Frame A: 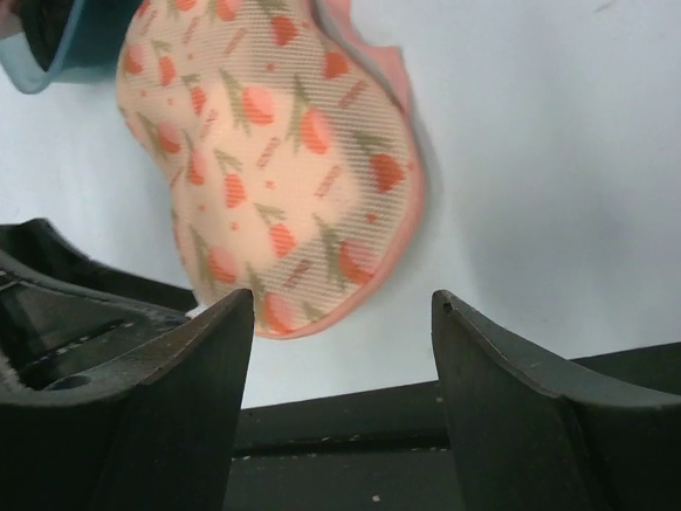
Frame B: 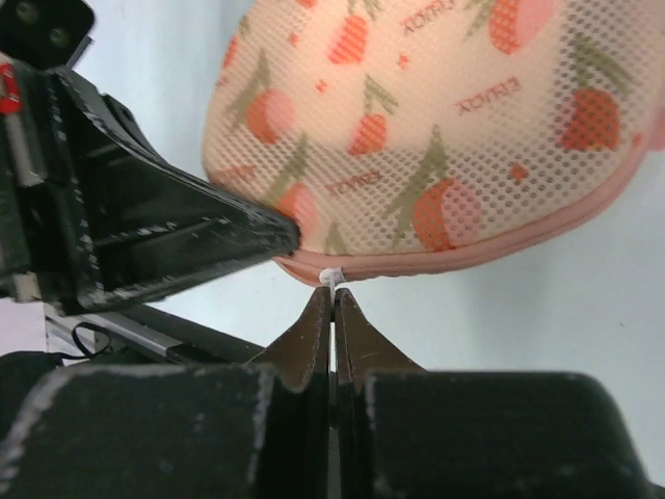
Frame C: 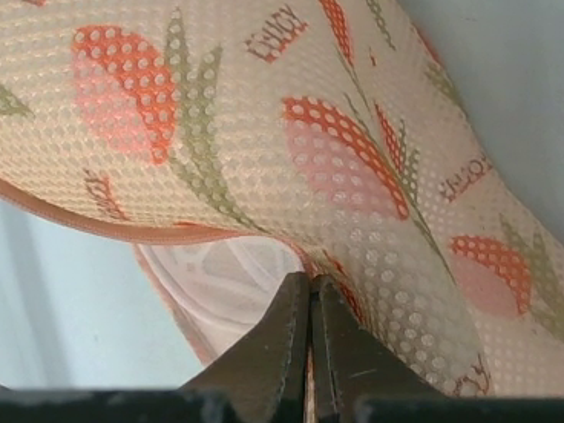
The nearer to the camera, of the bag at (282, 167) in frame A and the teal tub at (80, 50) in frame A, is the bag.
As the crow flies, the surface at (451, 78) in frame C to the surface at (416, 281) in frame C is 4.1 inches.
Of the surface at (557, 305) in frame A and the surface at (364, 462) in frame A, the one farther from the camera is the surface at (364, 462) in frame A.
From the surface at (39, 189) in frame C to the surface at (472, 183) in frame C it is 4.8 inches.
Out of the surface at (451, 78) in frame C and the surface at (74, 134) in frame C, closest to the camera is the surface at (74, 134) in frame C.
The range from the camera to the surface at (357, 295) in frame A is 10.8 inches.
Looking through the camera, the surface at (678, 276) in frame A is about 8.3 inches away.
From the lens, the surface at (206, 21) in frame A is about 12.6 inches away.
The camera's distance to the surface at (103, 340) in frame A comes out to 9.1 inches.
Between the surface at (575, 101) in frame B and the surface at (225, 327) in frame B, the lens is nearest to the surface at (575, 101) in frame B.
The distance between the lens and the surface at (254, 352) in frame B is 13.4 inches.
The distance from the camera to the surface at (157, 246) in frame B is 6.9 inches.
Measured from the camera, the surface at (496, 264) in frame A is 10.2 inches away.
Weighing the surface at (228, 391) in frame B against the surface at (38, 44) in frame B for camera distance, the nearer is the surface at (228, 391) in frame B.
